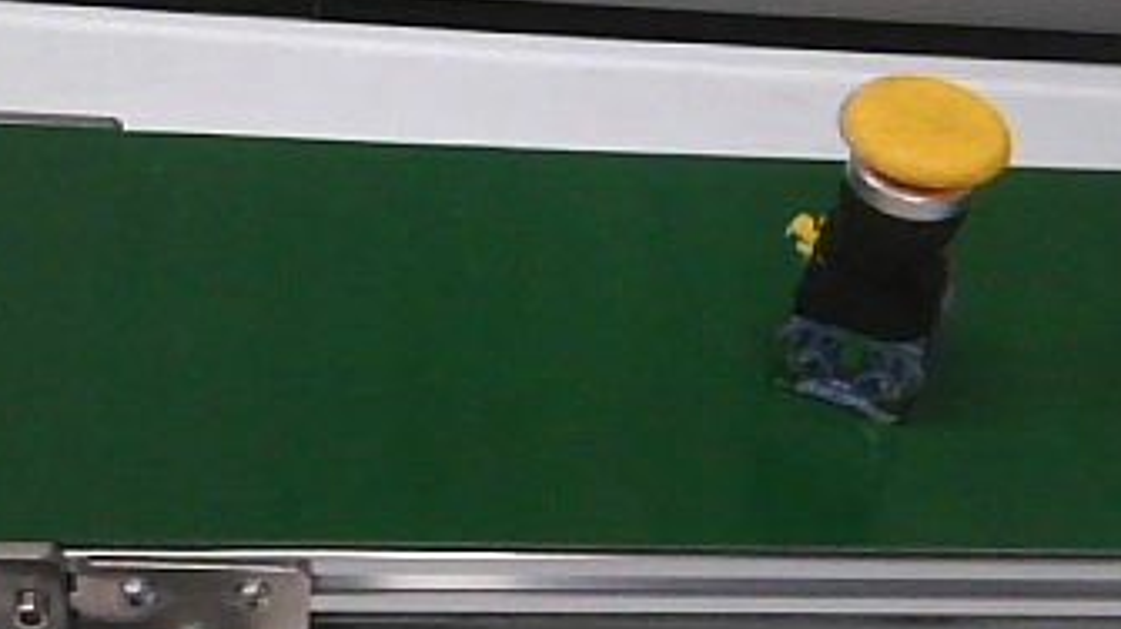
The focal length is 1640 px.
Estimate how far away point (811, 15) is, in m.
0.64
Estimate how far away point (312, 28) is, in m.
0.61
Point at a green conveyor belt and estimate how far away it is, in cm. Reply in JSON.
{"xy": [31, 332], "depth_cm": 38.8}
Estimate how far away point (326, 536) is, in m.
0.35
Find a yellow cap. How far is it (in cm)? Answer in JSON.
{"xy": [925, 132], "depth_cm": 36.3}
